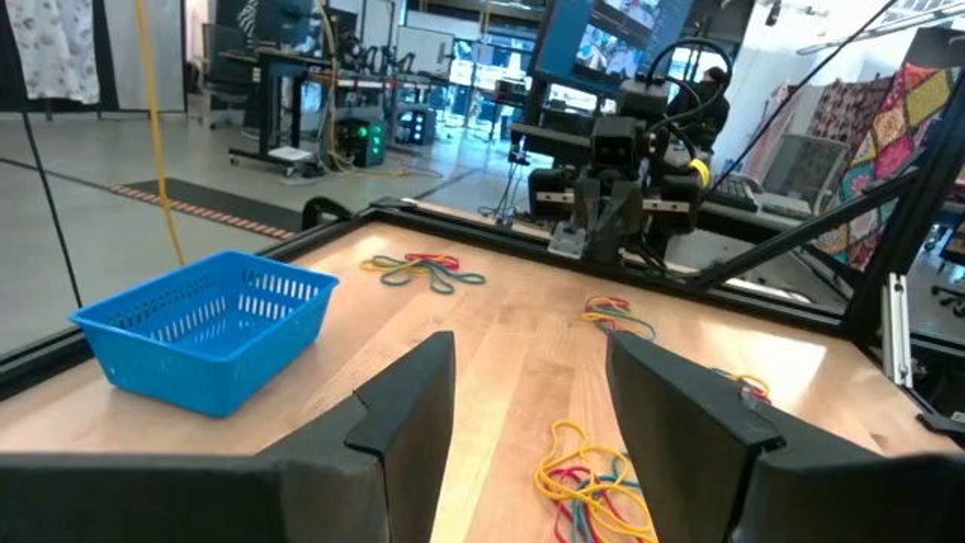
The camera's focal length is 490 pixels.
Query: Determine whether the blue basket located at 196,337 is positioned to the right of the gripper in the frame. Reply YES or NO.
Result: NO
Query: remaining TCP advance to the blue basket located at 196,337? I need it in centimetres.
Result: about 25.7 centimetres
